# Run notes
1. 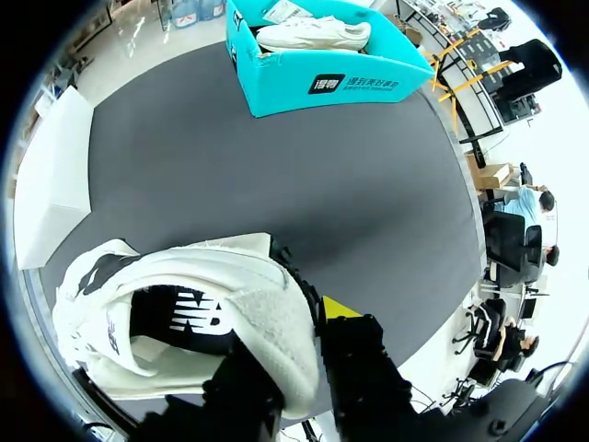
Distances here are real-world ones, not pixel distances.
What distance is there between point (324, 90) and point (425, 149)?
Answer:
33.1 cm.
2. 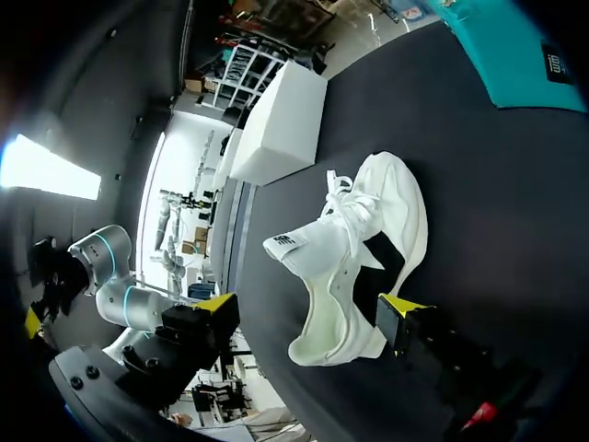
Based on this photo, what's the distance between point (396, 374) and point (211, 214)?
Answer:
385.6 cm.
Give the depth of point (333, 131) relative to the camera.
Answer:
40.7 cm.
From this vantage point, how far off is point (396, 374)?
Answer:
18.5 cm.
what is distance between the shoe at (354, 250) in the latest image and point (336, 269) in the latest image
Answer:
2.6 cm.
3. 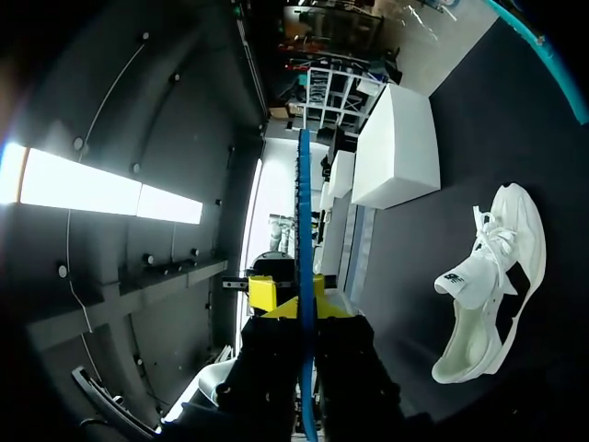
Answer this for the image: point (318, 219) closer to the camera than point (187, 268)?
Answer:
No.
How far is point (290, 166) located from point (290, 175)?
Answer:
24.5 cm.
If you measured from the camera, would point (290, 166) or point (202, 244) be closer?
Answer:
Point (202, 244).
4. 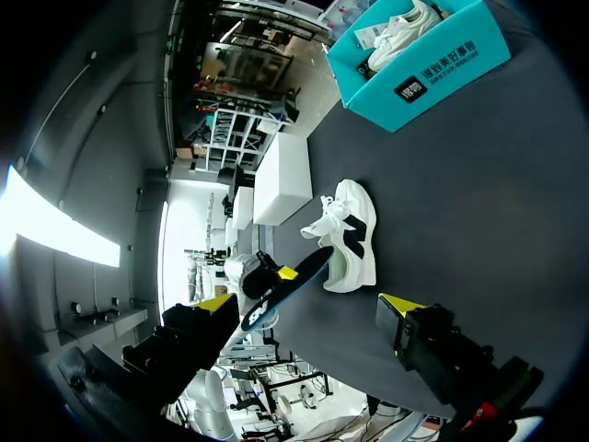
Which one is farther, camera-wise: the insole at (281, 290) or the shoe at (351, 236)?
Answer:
The shoe.
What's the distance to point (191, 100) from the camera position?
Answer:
236.6 cm.
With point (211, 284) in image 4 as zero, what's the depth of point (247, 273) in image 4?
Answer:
-340.8 cm.
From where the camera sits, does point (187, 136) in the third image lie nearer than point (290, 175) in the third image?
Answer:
Yes.
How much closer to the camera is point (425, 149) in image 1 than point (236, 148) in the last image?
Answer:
344.9 cm.
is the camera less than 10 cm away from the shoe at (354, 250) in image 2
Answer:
No.
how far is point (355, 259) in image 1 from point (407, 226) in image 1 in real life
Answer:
15.2 cm.
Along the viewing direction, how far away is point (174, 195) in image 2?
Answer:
130.4 cm.
